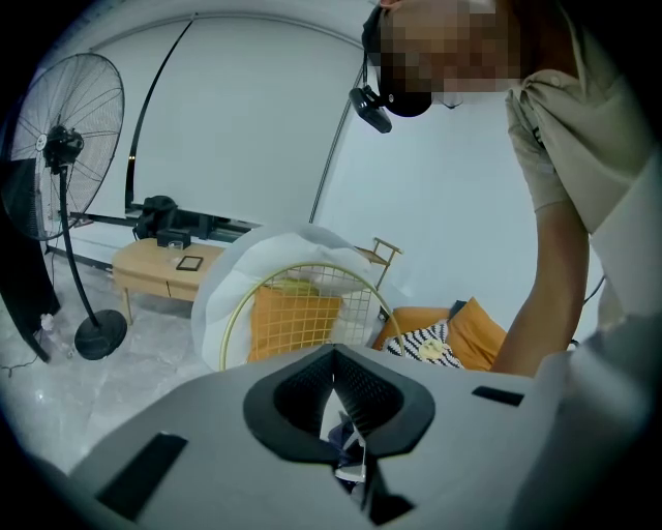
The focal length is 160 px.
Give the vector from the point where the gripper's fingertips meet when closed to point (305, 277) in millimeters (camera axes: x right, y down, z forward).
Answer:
(-113, -6, 509)

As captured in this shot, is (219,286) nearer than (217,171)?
Yes

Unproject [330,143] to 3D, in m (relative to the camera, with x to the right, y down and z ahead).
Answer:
(-0.010, -0.985, 1.062)

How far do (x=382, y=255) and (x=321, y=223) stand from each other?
0.610 m

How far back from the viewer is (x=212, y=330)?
18.50 inches

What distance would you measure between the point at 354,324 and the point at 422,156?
1581mm

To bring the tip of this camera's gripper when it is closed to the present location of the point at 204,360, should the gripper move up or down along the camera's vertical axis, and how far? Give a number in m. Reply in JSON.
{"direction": "down", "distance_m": 0.315}

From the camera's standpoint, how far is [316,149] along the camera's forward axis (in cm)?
105.9

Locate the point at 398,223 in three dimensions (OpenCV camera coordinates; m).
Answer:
(0.623, -0.401, 1.359)

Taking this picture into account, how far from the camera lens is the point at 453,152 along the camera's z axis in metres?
1.031

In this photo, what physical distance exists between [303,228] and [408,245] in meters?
1.235

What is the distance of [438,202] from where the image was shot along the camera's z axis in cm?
120.8

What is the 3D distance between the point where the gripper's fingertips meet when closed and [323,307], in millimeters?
577

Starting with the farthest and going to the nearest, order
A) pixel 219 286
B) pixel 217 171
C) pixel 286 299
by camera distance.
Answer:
1. pixel 217 171
2. pixel 286 299
3. pixel 219 286

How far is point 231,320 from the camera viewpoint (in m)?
0.282

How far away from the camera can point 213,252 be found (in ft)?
2.714

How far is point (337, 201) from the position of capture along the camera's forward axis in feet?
3.827

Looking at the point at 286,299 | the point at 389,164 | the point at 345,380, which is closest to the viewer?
the point at 345,380

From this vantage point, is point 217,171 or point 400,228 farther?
point 400,228

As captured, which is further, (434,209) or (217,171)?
(434,209)

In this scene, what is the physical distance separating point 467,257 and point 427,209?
1.891 feet

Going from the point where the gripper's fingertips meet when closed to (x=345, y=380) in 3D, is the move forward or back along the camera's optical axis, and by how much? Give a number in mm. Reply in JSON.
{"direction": "back", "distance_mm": 24}

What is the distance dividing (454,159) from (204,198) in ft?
7.070

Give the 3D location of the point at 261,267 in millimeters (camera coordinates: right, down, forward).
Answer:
(-238, 5, 501)

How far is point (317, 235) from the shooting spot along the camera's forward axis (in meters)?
0.608

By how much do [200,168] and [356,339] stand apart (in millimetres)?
1593

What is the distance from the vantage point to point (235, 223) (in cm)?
119.7
